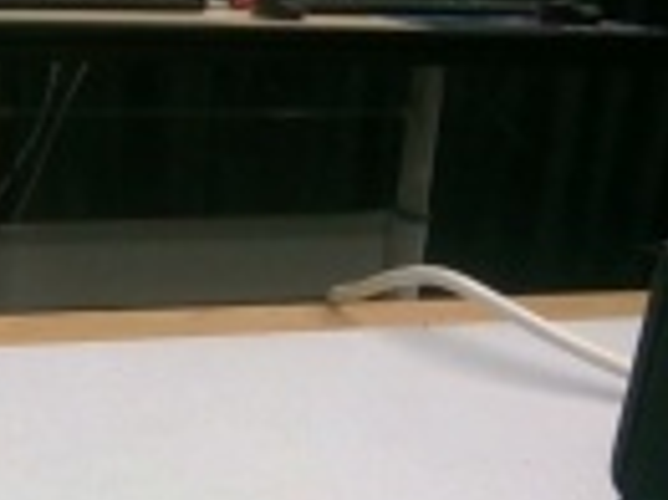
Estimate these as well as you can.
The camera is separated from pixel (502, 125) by 2.53 metres.
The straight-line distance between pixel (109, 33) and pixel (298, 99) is 1.12 metres.
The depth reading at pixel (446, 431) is 0.41 metres.
